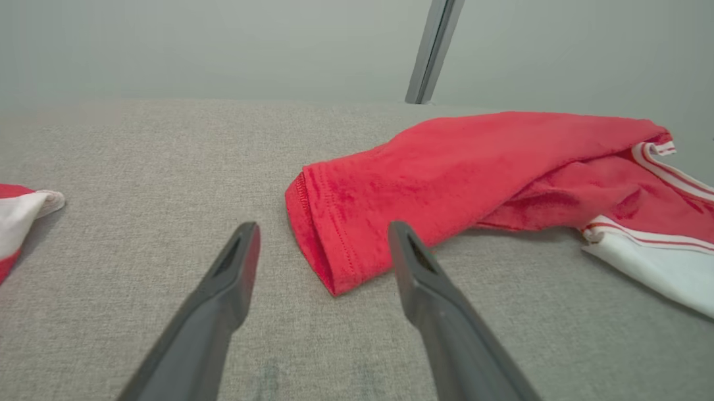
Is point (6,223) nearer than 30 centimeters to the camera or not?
yes

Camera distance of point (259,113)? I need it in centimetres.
35.6 centimeters

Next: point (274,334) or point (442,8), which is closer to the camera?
point (274,334)

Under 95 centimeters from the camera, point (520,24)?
yes

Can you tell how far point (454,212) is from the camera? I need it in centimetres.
21.0 centimeters

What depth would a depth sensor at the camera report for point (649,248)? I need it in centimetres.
23.9 centimeters

